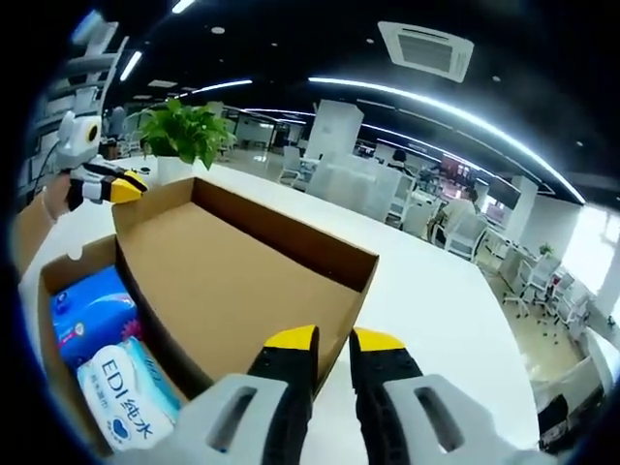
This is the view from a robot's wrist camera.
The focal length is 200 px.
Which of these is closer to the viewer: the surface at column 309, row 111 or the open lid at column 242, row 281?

Looks like the open lid at column 242, row 281.

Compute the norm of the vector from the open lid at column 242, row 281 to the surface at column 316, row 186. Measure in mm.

It comes to 969 millimetres.

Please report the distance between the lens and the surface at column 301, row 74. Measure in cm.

Approximately 300.9 centimetres.

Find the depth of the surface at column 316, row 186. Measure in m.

Its depth is about 1.084 metres.

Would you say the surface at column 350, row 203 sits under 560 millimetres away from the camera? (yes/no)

no

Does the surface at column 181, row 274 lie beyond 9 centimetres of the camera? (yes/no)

yes

